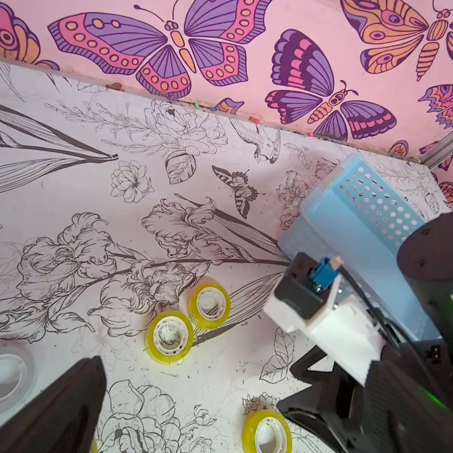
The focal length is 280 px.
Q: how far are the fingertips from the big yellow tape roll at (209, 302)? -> 25.2 cm
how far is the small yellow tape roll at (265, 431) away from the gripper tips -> 25.5 cm
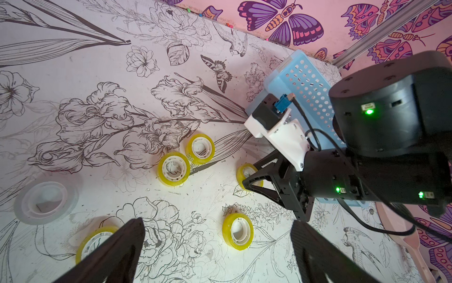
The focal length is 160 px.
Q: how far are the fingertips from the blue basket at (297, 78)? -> 40.7 cm
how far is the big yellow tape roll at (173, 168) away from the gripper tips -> 17.3 cm
